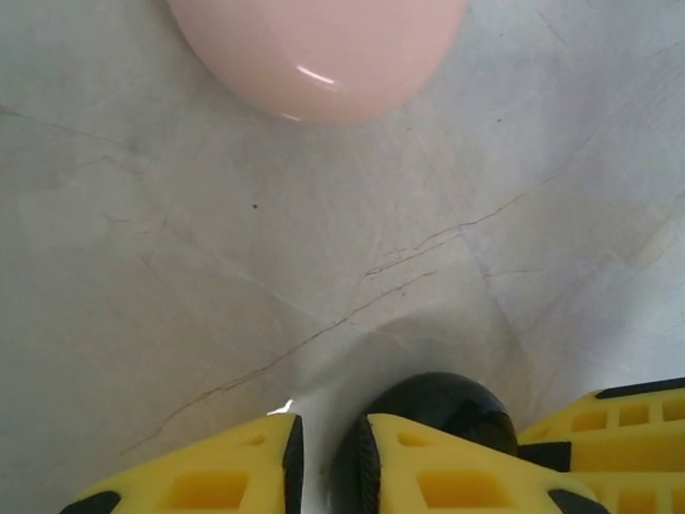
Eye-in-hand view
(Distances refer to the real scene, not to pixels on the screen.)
Next, the distance between the spot at pixel (524, 439) and the spot at pixel (0, 457). Reply in plain English.
Estimated: 13.2 centimeters.
Next, the distance between the spot at pixel (71, 422) and the spot at pixel (237, 212). Reply in plain English.
Estimated: 4.2 centimeters.
Next, the distance between the spot at pixel (588, 399) and the spot at pixel (61, 258). Reply in plain English.
Estimated: 15.1 centimeters.
Find the depth of the spot at pixel (125, 382). Reply in plain English.
Approximately 7.8 centimeters.
Seen from the camera, which is farther off, the spot at pixel (61, 258) or the spot at pixel (524, 439)? Reply in plain English.
The spot at pixel (524, 439), by depth.
